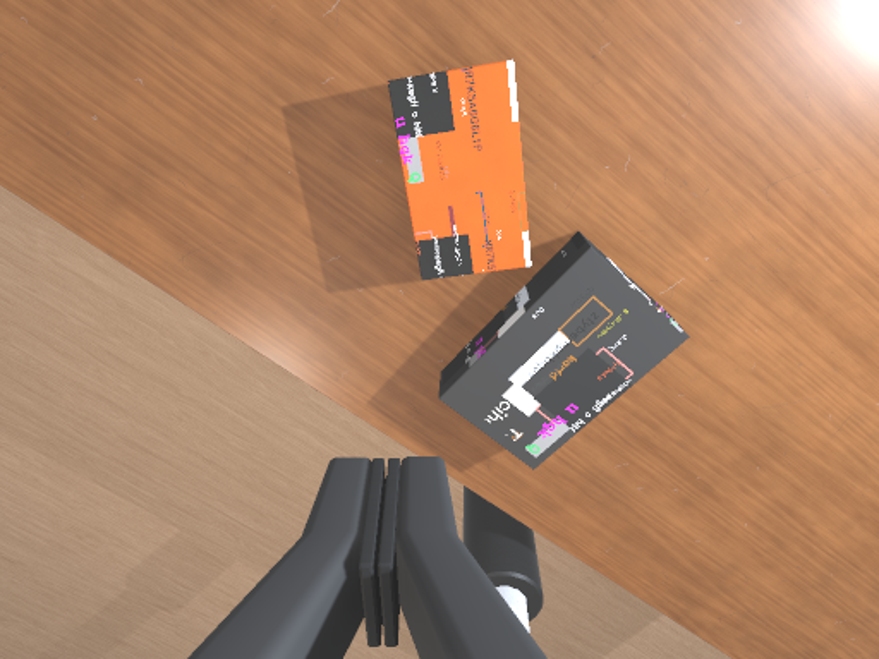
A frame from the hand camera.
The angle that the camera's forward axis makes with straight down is 24 degrees.
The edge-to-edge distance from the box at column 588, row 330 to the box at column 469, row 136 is 1 in.
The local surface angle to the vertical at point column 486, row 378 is 90 degrees.
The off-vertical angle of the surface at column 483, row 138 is 90 degrees.
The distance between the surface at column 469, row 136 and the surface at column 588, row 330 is 7 in.
